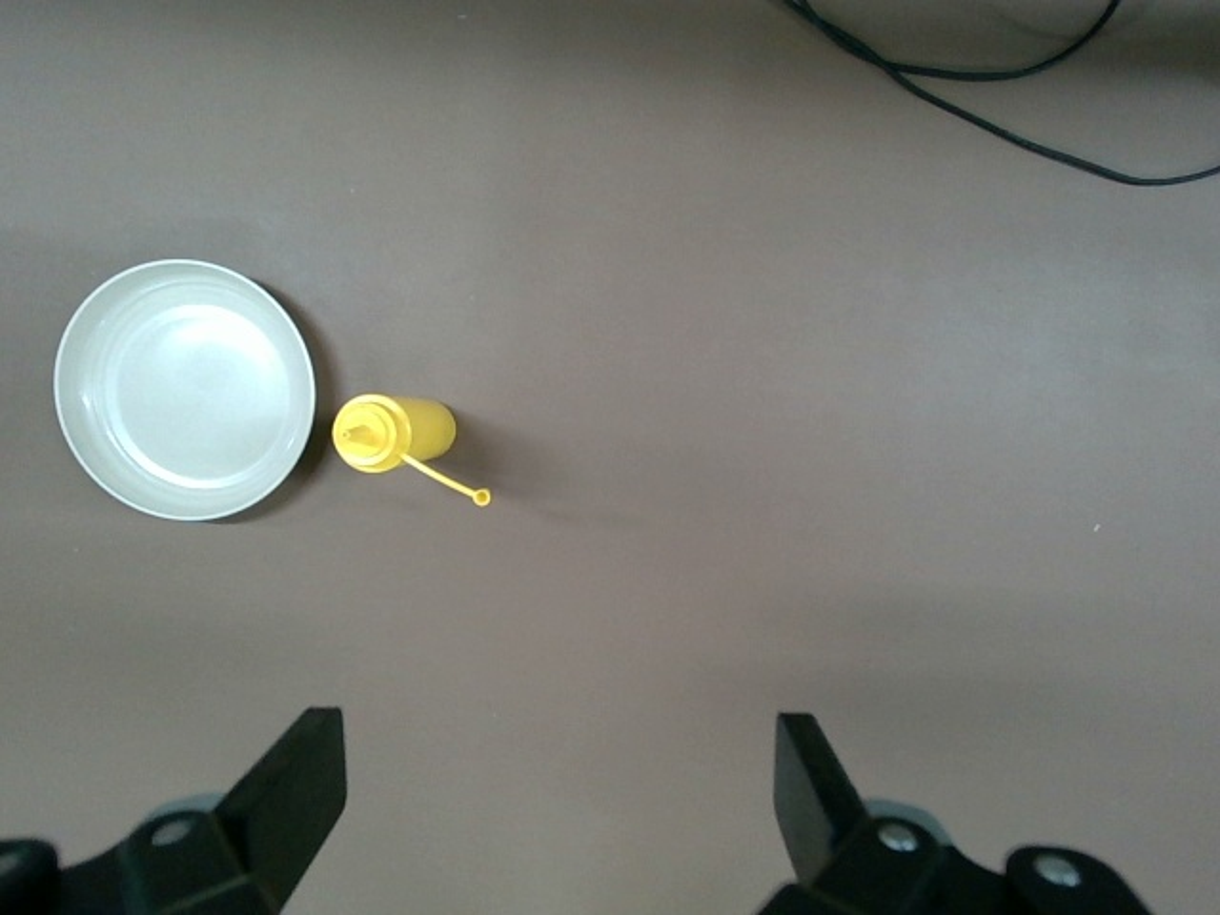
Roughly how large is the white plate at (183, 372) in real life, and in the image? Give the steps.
Actual size ≈ 19.7 cm
Opposite edges: (184, 262), (184, 519)
Size in the image = 519 - 262 = 257 px
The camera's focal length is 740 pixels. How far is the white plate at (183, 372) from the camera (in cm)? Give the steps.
Depth = focal length × actual size / size in the image = 740 × 19.7 / 257 = 56.7 cm
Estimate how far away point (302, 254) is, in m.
0.577
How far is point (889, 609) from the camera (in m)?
0.599
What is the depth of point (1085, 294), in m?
0.582
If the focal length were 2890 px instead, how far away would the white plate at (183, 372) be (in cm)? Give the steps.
Depth = focal length × actual size / size in the image = 2890 × 19.7 / 257 = 221.5 cm
